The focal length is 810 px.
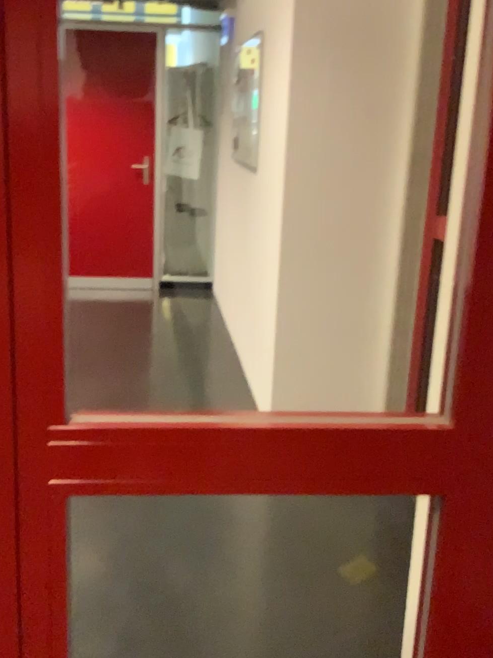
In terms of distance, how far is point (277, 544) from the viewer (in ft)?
9.54

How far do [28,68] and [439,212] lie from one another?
2.82 metres

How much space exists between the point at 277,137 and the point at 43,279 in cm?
305

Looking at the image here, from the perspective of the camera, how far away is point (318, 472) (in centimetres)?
102

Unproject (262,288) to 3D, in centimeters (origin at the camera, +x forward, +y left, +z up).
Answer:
(410, -8, 21)

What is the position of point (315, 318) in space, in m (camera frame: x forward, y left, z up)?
(3.78, -0.32, 0.05)

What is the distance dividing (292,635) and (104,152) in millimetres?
1488

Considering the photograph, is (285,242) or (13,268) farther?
(285,242)

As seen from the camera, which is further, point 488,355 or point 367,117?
point 367,117

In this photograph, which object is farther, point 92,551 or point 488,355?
point 92,551

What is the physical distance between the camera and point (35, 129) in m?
0.86

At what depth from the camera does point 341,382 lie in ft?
12.7

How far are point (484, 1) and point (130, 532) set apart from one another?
7.73ft

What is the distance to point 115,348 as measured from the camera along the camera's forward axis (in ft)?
7.03

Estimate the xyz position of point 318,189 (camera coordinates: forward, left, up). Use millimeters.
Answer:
(3631, -322, 622)

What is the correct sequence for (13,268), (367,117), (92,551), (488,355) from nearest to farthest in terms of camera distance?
(13,268)
(488,355)
(92,551)
(367,117)

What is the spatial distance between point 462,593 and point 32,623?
561mm

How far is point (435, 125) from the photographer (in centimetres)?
342

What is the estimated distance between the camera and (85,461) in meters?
0.97

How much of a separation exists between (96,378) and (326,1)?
214 centimetres

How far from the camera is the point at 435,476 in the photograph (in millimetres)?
1039

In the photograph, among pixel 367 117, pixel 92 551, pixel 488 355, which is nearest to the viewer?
pixel 488 355

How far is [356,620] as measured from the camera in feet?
8.19
